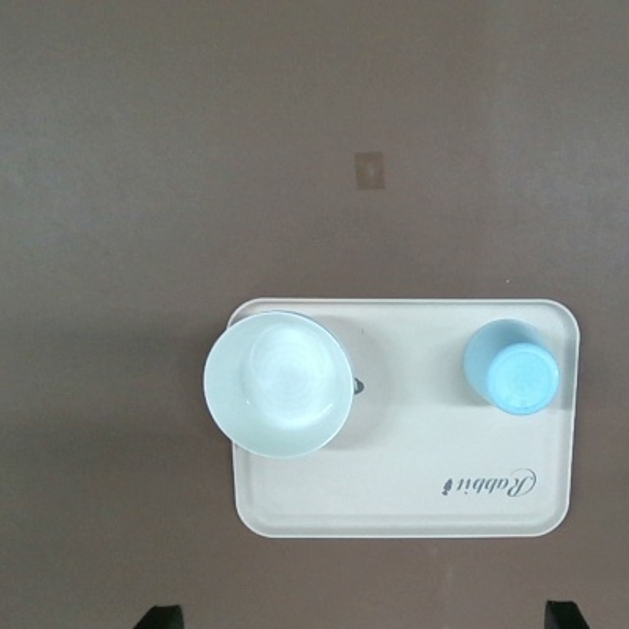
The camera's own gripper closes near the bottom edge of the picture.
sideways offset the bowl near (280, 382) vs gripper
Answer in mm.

Left 98 mm.

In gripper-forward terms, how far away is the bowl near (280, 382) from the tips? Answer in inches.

14.4 in.

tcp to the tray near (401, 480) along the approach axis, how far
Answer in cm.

39.9 cm.

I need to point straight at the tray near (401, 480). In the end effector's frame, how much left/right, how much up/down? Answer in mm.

Right 6 mm, down 62 mm.

